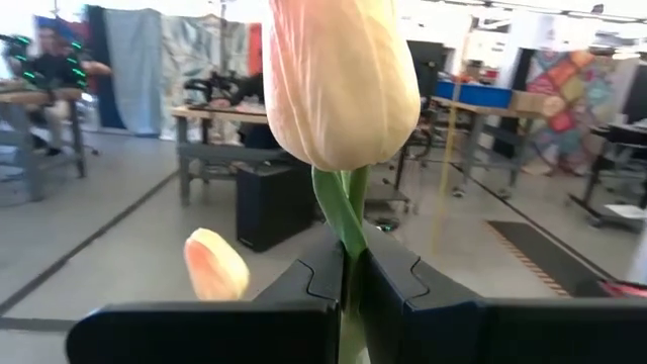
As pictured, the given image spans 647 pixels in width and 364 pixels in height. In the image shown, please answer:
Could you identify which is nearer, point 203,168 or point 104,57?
point 203,168

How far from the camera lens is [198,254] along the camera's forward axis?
0.19 m

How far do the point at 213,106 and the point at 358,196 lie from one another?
277.7 centimetres

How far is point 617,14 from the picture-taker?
4274 millimetres

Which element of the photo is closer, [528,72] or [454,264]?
[454,264]

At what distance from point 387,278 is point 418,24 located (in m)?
5.27

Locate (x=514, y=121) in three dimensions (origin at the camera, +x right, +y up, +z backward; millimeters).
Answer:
(2291, 677, -3894)

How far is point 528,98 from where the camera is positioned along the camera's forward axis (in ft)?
10.66

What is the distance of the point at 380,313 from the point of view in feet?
0.24

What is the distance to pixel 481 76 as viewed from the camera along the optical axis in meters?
4.81

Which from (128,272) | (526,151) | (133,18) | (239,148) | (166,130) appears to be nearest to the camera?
(128,272)

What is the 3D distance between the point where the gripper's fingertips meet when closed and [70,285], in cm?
224.2

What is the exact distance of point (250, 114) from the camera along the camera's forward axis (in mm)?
2490

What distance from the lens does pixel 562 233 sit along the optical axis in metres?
2.92

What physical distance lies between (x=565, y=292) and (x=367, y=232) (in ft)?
8.62

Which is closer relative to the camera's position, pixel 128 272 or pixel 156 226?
pixel 128 272

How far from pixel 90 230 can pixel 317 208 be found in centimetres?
165.9

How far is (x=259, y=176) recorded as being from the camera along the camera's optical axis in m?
2.04

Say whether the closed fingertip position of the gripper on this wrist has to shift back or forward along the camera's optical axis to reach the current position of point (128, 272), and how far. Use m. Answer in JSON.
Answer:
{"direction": "forward", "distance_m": 1.823}

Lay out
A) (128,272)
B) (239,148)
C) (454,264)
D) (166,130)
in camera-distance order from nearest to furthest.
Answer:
(128,272) < (454,264) < (239,148) < (166,130)

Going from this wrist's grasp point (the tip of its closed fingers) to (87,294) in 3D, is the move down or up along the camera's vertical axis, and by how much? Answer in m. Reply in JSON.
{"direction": "down", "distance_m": 0.596}

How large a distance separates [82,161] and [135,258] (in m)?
1.64

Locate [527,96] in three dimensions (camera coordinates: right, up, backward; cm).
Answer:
(204.2, 81.6, -324.4)

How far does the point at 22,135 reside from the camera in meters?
2.52

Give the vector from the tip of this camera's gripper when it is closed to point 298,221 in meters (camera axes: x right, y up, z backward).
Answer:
(-0.185, -0.308, -2.392)

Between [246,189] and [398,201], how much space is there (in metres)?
1.65

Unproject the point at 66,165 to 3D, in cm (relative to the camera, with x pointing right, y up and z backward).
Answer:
(-240.3, 12.5, -306.5)
